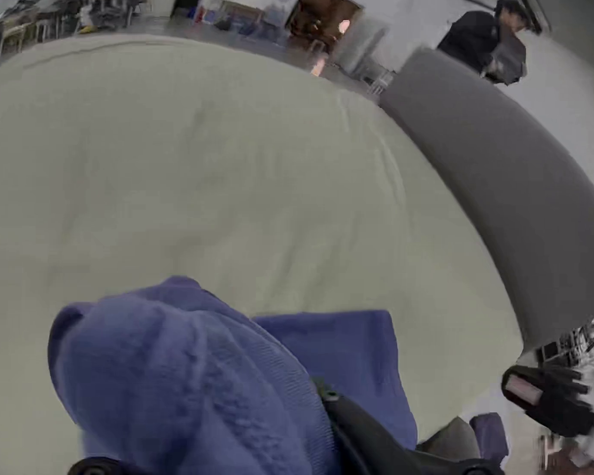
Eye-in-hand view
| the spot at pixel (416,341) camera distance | 314 millimetres |
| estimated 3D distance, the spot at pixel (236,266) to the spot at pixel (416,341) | 278 millimetres |
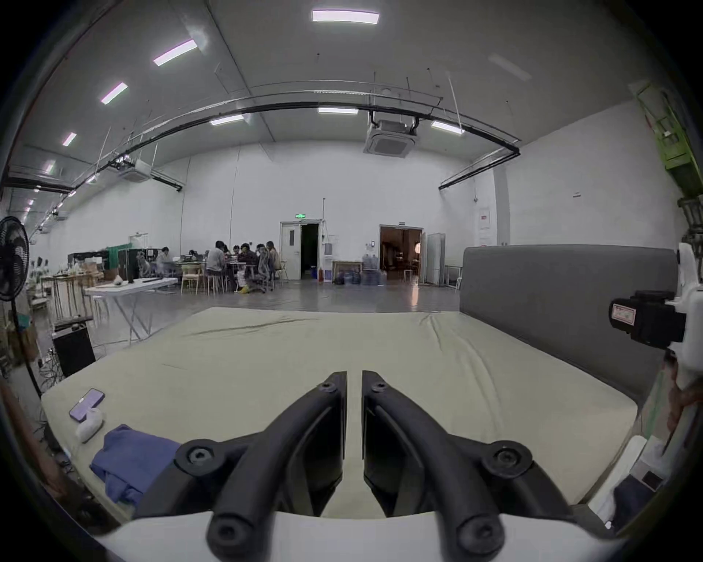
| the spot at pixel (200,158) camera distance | 5927 millimetres |
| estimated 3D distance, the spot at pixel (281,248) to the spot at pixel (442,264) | 5488 millimetres |
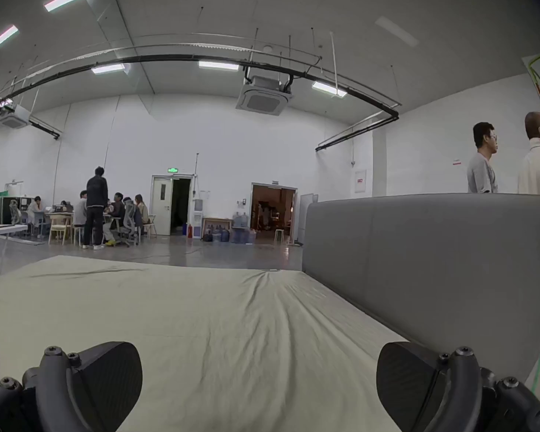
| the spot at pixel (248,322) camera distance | 666 millimetres |
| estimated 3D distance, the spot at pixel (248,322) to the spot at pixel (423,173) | 6180 millimetres |
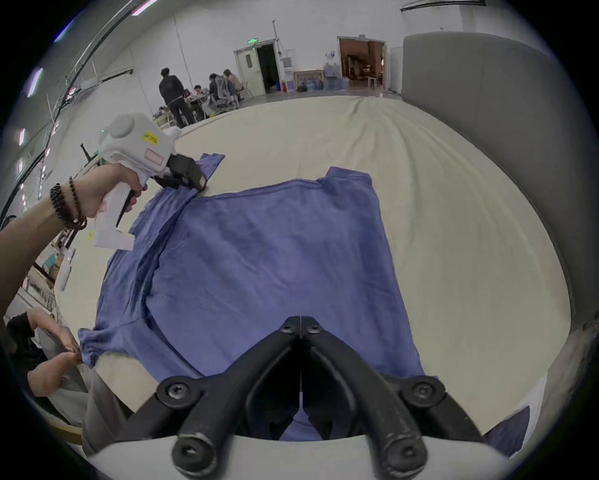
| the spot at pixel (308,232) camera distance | 223 millimetres |
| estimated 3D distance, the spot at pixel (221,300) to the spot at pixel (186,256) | 100 millimetres |
